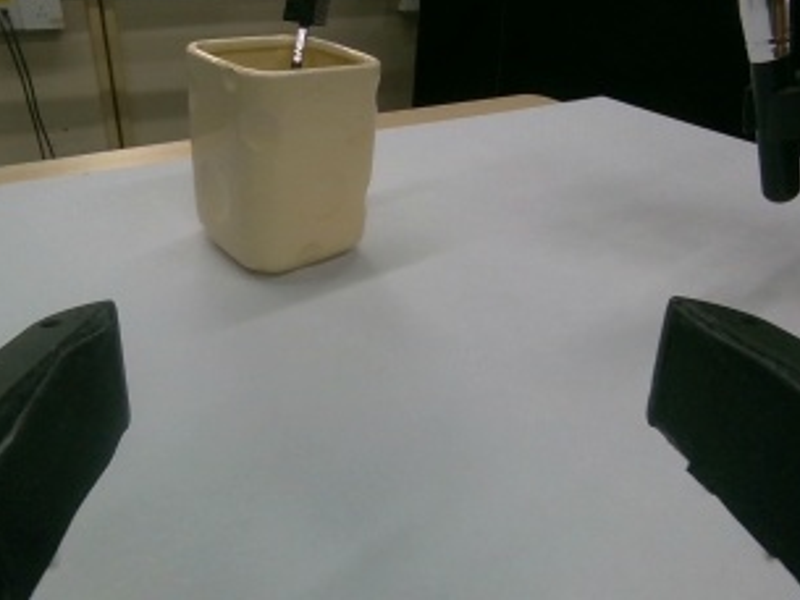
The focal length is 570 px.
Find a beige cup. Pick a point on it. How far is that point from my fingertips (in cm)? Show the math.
Where the fingertips would meet: pixel (379, 323), depth ~ 11.4 cm
Beige cup: pixel (281, 119), depth ~ 26.0 cm
Ahead = object depth - fingertip depth = 26.0 - 11.4 = 14.6 cm
Right of the fingertips ~ -3.2 cm
Down from the fingertips ~ -8.4 cm
Straight-line distance = sqrt(ahead**2 + right**2 + down**2) = sqrt(14.6**2 + (-3.2)**2 + (-8.4)**2) = 17.1 cm
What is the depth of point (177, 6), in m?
1.423
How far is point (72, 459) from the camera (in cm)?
7.5
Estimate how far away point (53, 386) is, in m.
0.071
